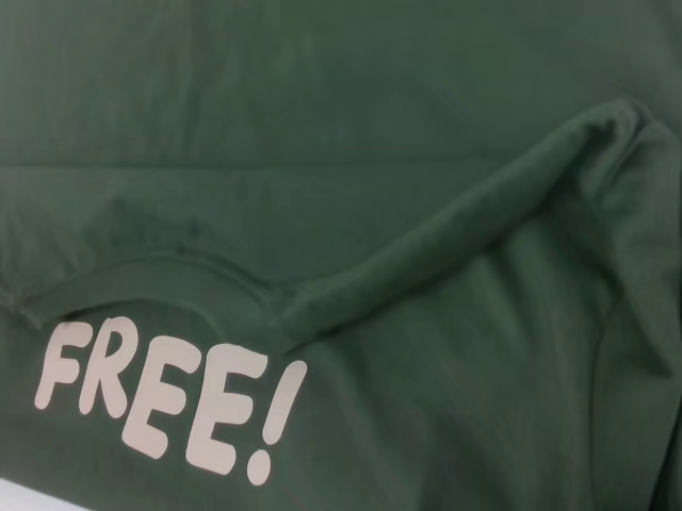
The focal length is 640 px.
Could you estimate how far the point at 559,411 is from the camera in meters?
0.21

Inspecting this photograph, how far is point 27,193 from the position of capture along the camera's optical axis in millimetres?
415

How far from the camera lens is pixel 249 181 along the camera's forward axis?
319 millimetres

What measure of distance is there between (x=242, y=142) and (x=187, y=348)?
0.354ft

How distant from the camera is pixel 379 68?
0.30 metres

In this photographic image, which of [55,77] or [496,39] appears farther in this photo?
[55,77]

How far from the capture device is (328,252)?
28.1 cm

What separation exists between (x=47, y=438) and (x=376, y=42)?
0.26 m

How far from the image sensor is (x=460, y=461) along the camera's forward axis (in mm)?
228

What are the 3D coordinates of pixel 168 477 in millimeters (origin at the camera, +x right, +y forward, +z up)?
(-80, 293, -99)

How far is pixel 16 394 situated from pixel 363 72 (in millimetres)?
261

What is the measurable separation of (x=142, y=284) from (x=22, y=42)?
0.854ft

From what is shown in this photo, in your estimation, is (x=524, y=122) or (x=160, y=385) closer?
(x=524, y=122)

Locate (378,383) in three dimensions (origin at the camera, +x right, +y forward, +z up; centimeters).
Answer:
(1.2, 25.1, -4.9)

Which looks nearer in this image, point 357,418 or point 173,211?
point 357,418

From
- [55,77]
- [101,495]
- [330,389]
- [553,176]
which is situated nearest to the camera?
[553,176]

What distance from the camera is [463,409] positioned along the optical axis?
232 millimetres

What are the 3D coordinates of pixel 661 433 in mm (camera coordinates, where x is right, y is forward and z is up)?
(96, 200, -54)

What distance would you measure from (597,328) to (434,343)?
58 millimetres

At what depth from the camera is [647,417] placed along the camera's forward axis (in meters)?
0.20

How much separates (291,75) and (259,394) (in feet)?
0.52

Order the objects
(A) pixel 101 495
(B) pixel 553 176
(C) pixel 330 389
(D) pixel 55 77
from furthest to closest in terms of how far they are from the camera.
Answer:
(D) pixel 55 77 > (A) pixel 101 495 > (C) pixel 330 389 > (B) pixel 553 176

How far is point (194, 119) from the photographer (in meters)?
0.36
